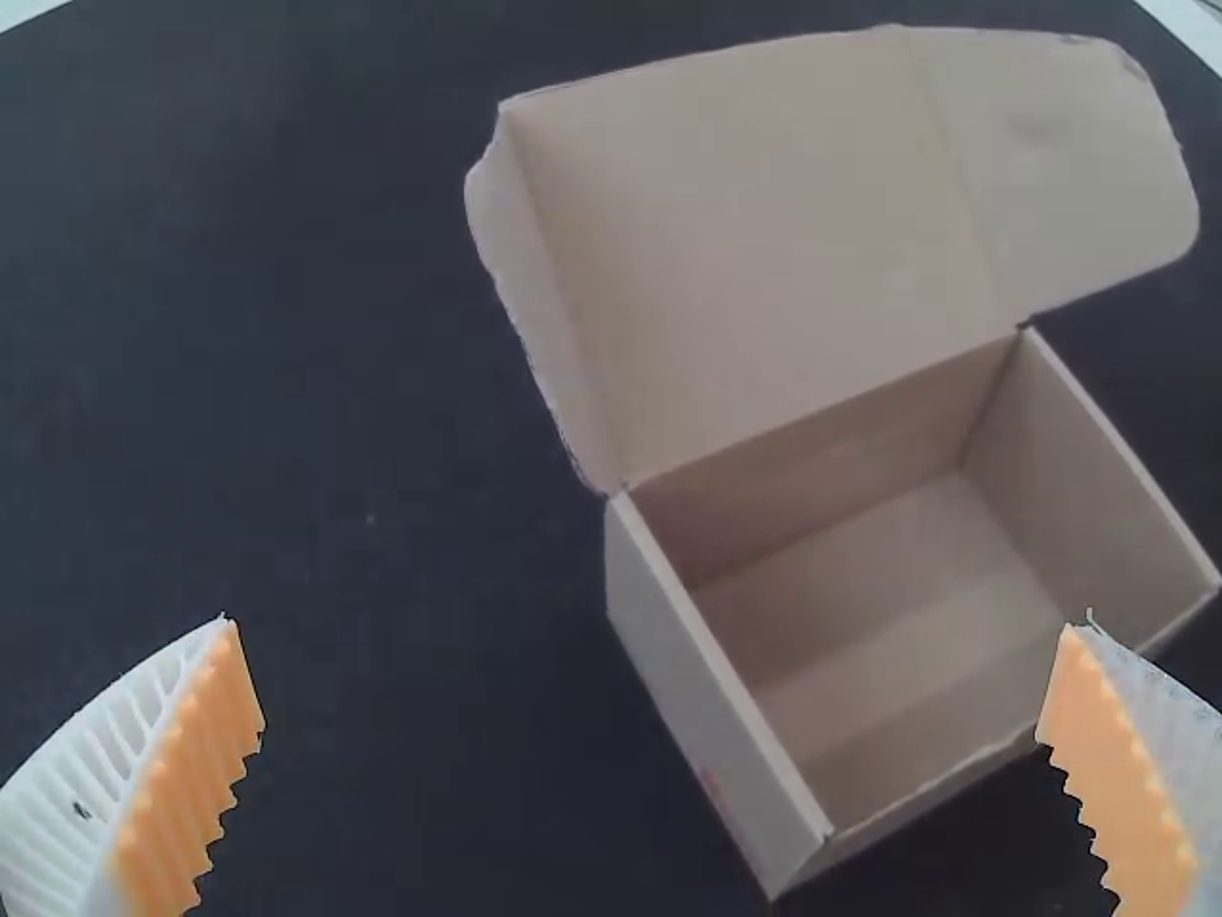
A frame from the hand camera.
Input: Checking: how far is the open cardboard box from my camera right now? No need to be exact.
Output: 13 in
